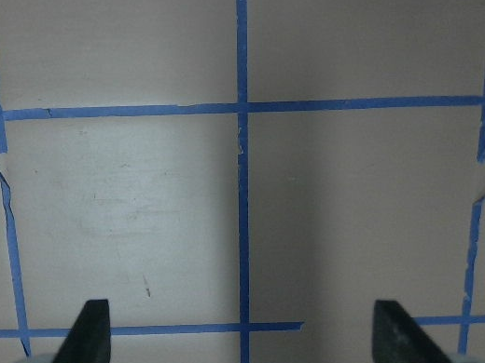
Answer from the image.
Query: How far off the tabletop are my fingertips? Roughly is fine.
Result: About 11 inches
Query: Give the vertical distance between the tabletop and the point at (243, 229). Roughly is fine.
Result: About 0 inches
